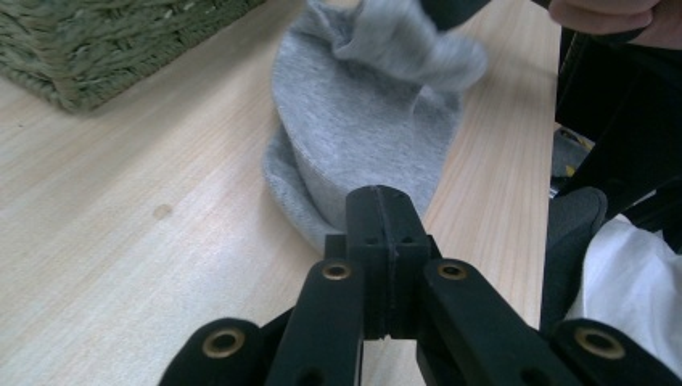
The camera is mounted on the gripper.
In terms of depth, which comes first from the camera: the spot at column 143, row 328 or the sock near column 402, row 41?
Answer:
spot at column 143, row 328
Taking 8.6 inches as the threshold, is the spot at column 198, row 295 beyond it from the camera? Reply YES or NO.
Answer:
NO.
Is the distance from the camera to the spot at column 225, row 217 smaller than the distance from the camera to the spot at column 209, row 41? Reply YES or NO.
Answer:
YES.
